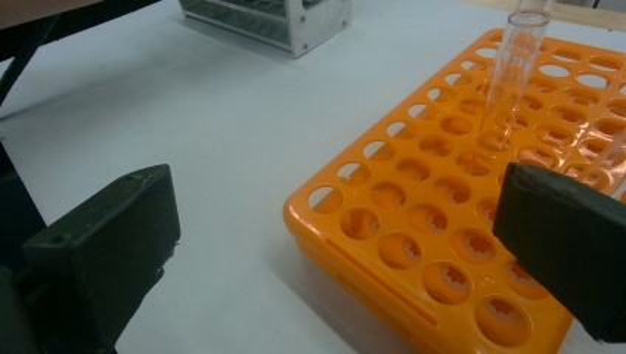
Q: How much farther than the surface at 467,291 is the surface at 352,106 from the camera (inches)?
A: 6.5 inches
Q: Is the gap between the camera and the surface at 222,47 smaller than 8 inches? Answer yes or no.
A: no
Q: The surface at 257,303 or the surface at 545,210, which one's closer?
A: the surface at 545,210
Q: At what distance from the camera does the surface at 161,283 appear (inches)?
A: 7.7 inches
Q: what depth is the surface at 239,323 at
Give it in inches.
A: 6.9 inches
